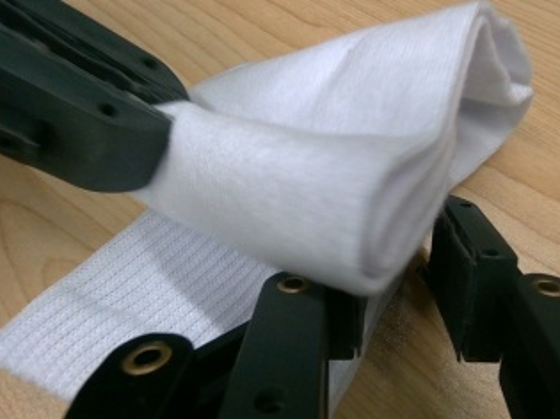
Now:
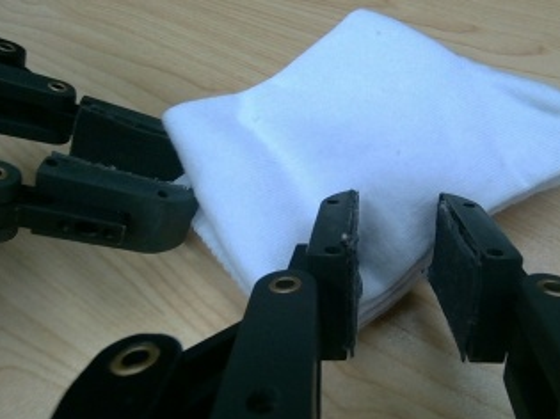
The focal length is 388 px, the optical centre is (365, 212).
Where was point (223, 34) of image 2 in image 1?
out of view
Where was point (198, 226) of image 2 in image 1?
moved
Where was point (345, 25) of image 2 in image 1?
out of view
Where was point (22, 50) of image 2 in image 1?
moved
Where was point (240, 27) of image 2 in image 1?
out of view
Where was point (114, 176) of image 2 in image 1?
on the gripper
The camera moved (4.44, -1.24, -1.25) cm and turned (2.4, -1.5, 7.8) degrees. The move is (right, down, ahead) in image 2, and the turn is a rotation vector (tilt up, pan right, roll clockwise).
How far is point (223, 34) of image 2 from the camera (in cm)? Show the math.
Match in image 1: out of view, so can't triangulate
Depth: about 20.2 cm
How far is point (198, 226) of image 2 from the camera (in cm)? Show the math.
Match in image 1: it moved, so can't triangulate
Depth: about 12.3 cm
